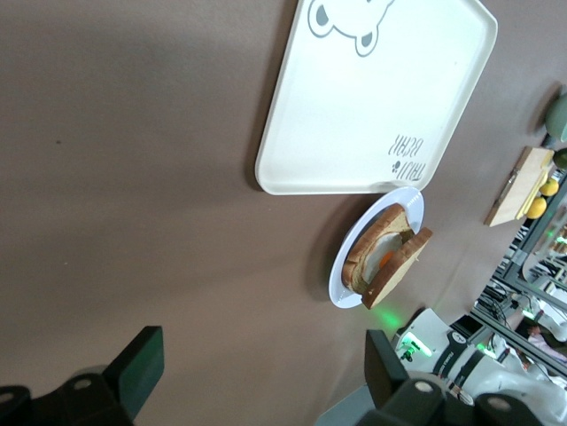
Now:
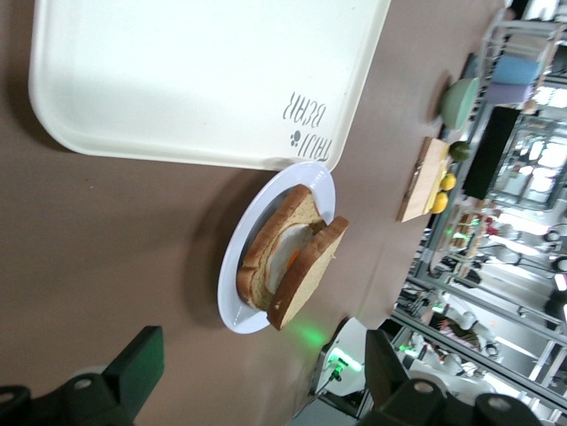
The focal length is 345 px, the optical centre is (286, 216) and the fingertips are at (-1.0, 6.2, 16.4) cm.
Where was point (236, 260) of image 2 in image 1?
[344, 256]
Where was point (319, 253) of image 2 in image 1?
[406, 258]
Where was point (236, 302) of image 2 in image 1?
[340, 285]
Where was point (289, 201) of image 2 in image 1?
[386, 216]
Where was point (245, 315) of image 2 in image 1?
[345, 295]
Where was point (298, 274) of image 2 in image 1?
[388, 272]
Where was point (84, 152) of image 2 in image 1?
[271, 193]
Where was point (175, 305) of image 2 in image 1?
[299, 282]
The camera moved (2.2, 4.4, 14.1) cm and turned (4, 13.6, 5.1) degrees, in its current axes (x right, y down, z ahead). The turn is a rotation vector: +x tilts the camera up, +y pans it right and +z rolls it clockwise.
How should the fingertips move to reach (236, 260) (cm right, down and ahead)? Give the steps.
In image 1: (344, 256)
Lens distortion: small
Without the rotation = (344, 256) rotated by (-4, -13.6, -5.1) degrees = (266, 278)
Parallax in x = 266 - 236 = 30 px
Pixels from centre = 266 - 286 = -20 px
Depth = (focal length * move right - pixels from centre * move ahead) / parallax = (345 * 2.2 - (-20) * 14.1) / 30 = (759 - (-282)) / 30 = 1041 / 30 = 34.7 cm
Right of the camera = (x - centre x) * depth / focal length = (236 - 286) * 34.7 / 345 = -5.0 cm
Down from the camera = (y - centre y) * depth / focal length = (260 - 216) * 34.7 / 345 = 4.4 cm
From the fingertips = (right, down, depth) - fingertips = (-5.0, 4.4, 34.7) - (-1.0, 6.2, 16.4) = (-4.0, -1.8, 18.3) cm
Between the fingers? no
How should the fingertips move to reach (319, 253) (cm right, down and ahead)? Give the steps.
In image 1: (406, 258)
Lens distortion: small
Without the rotation = (406, 258) rotated by (-4, -13.6, -5.1) degrees = (325, 273)
Parallax in y = 273 - 253 = 20 px
Pixels from centre = 273 - 216 = 57 px
Depth = (focal length * move down - pixels from centre * move ahead) / parallax = (345 * 4.4 - 57 * 14.1) / 20 = (1518 - 803.7) / 20 = 714.3 / 20 = 35.7 cm
Right of the camera = (x - centre x) * depth / focal length = (319 - 286) * 35.7 / 345 = 3.4 cm
Down from the camera = (y - centre y) * depth / focal length = (253 - 216) * 35.7 / 345 = 3.8 cm
From the fingertips = (right, down, depth) - fingertips = (3.4, 3.8, 35.7) - (-1.0, 6.2, 16.4) = (4.4, -2.4, 19.3) cm
Between the fingers? no
